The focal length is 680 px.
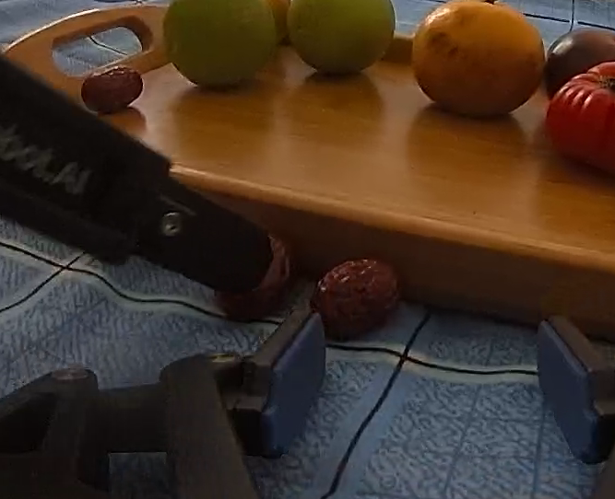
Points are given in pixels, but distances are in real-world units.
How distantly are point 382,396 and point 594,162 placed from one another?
15.5cm

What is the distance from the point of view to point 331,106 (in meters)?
0.332

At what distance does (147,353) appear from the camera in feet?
0.572

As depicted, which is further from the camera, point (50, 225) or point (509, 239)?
point (509, 239)

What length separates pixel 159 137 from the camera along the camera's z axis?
0.946ft

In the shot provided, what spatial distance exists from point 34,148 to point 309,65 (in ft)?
1.051

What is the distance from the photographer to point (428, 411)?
0.515 feet

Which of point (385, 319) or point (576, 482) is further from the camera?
point (385, 319)

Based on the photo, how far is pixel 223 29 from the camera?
322 mm

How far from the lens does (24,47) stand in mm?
308

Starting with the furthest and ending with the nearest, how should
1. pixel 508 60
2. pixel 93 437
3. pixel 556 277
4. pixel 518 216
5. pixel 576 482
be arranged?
pixel 508 60 > pixel 518 216 > pixel 556 277 > pixel 576 482 > pixel 93 437

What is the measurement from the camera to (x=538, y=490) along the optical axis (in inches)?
5.15

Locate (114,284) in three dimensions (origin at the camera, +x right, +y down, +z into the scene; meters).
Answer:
(-0.058, 0.011, 0.203)

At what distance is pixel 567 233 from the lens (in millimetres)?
226

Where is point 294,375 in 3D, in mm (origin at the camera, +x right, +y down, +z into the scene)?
(-2, 20, 109)

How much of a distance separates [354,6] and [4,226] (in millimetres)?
219

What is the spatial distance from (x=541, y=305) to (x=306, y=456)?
81 millimetres

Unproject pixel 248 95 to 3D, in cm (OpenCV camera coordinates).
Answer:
(-3.1, -7.7, 34.1)

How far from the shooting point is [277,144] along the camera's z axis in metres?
0.288

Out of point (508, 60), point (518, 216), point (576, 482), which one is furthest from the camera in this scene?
point (508, 60)

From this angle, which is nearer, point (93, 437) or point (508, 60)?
point (93, 437)

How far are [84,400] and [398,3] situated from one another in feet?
1.936

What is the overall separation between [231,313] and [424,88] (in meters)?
0.186
